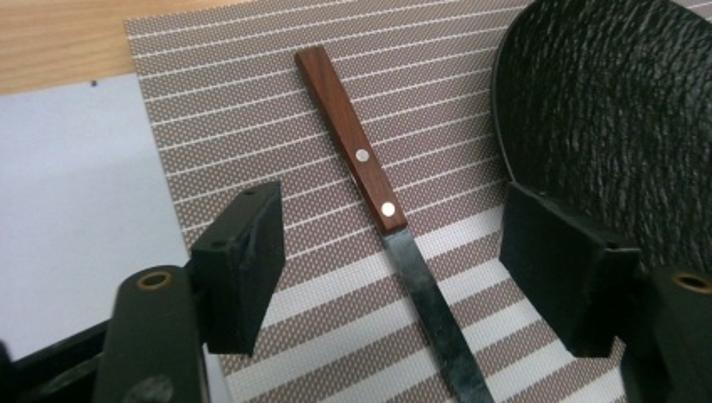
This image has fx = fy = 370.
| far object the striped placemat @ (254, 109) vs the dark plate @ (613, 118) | The dark plate. |
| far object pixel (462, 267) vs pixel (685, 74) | Pixel (685, 74). |
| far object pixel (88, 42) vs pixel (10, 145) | Pixel (88, 42). |
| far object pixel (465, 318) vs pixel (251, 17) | Pixel (251, 17). |
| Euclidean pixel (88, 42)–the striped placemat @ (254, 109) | 0.086 meters. |
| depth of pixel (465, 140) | 0.193 meters. |
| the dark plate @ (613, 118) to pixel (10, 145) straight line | 0.296 meters. |
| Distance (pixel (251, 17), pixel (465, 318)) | 0.185 meters. |
